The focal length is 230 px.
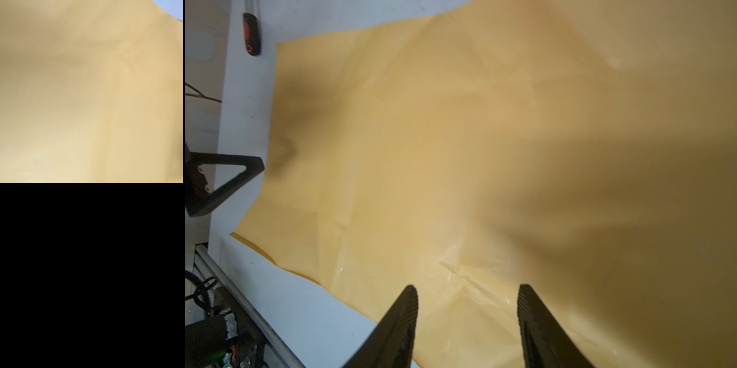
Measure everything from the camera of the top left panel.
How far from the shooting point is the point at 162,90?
26.1 cm

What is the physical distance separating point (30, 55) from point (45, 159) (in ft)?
0.22

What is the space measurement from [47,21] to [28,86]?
1.68 inches

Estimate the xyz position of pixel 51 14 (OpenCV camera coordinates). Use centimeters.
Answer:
(-2.7, -4.9, 15.6)

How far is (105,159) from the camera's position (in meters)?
0.21

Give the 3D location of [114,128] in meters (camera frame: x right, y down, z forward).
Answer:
(0.020, 0.031, 0.210)

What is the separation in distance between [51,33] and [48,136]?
0.217 ft

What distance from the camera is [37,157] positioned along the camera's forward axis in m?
0.16

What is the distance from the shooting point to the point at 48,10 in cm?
15.5

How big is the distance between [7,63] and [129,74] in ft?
0.39

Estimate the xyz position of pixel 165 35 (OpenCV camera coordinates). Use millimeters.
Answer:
(79, -57, 255)

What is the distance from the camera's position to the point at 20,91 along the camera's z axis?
0.15 meters

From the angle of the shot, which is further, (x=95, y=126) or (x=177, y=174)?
(x=177, y=174)

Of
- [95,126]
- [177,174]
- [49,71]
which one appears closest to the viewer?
[49,71]

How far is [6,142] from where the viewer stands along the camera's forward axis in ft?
0.47

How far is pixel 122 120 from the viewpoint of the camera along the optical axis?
217 mm

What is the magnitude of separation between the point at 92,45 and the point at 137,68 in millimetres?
61

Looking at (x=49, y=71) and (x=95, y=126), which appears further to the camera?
(x=95, y=126)

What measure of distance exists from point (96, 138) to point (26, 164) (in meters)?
0.06

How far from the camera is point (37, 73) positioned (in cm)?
15.2

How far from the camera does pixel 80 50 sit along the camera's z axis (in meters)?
0.18

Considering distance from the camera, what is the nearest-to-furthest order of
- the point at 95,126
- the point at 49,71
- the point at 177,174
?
the point at 49,71 → the point at 95,126 → the point at 177,174
